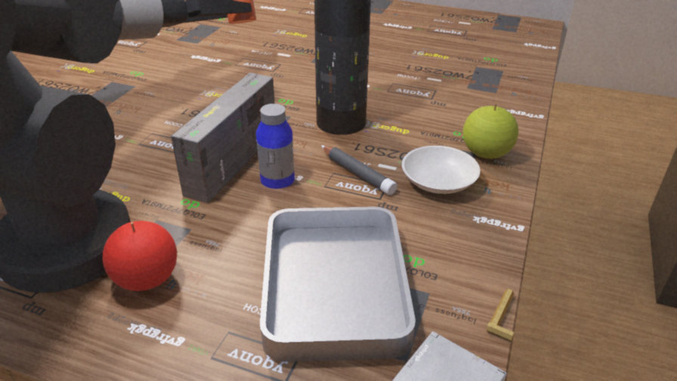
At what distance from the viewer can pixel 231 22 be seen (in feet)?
3.047

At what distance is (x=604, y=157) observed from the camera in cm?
248.3

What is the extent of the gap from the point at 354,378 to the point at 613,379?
1.356 metres

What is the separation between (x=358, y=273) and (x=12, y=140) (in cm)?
35.3

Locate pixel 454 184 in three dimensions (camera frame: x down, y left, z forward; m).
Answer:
(-0.007, -0.150, 0.748)

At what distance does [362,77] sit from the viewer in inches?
31.94

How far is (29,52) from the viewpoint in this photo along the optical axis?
0.706 m

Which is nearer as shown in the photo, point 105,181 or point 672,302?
point 105,181

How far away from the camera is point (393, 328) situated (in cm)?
56.0

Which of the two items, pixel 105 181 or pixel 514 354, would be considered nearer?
pixel 105 181

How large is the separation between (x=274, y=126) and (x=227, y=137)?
69 mm

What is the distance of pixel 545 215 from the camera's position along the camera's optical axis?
7.098 feet

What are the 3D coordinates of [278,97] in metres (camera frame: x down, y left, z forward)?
(-0.153, 0.098, 0.946)

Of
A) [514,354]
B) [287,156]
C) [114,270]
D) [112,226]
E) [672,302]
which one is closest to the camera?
[114,270]

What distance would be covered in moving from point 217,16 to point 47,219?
480mm

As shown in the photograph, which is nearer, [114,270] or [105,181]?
[114,270]

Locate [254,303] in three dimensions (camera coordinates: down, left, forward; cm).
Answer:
(11.5, 8.6, 58.9)

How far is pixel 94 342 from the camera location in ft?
1.798

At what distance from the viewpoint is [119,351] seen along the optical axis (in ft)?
1.773

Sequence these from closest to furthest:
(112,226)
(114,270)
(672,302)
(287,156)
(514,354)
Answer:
(114,270)
(112,226)
(287,156)
(514,354)
(672,302)

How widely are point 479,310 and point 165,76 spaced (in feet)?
2.257

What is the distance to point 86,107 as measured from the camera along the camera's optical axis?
552 millimetres

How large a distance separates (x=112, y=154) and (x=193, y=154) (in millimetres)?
101
